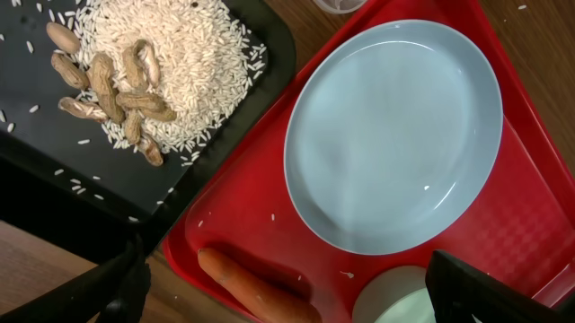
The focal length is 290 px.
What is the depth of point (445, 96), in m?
0.241
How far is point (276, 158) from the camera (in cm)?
22.9
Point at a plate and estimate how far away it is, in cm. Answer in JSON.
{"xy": [393, 135], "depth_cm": 24.3}
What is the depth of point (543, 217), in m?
0.310
